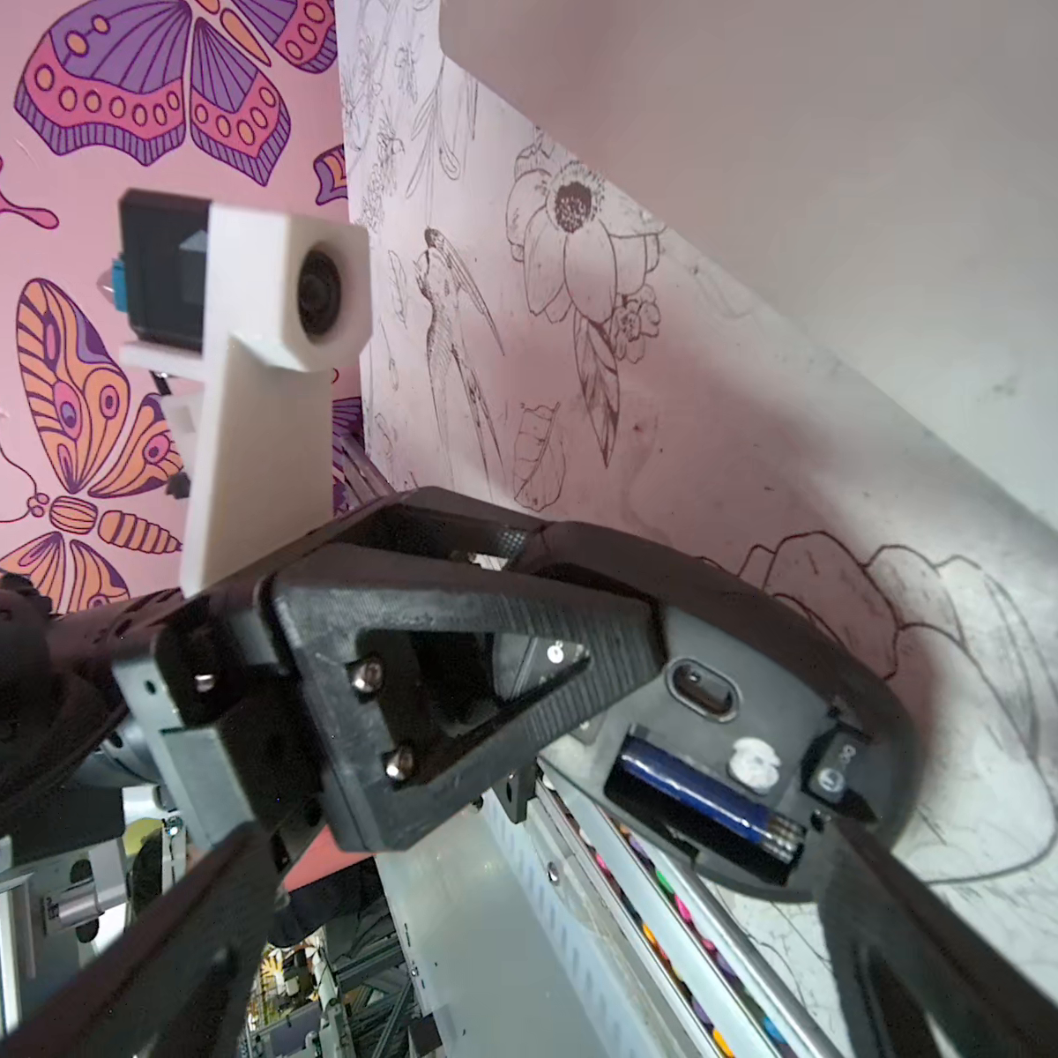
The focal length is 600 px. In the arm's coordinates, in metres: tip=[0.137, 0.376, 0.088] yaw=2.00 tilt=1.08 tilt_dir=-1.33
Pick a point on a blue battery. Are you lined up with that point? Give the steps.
Blue battery: at (659, 769)
Going straight down, the gripper lands at: (771, 754)
Gap right in the picture ≈ -0.018 m
Gap up in the picture ≈ -0.011 m
Picture right, in the arm's axes = (cos(yaw), sin(yaw)) = (cos(2.00), sin(2.00)) = (-0.416, 0.909)
Picture up, in the arm's axes = (-sin(yaw), cos(yaw)) = (-0.909, -0.416)
Move = gap right × picture right + gap up × picture up = -0.018 × (-0.416, 0.909) + (-0.011) × (-0.909, -0.416) = (0.017, -0.012) m
Target = tip + move = (0.137, 0.376) + (0.017, -0.012) = (0.154, 0.364) m
Length of the move = √(0.017² + (-0.012)²) = 0.021 m
Lined up (within 0.02 m)? 0.021 ≥ 0.02, so no
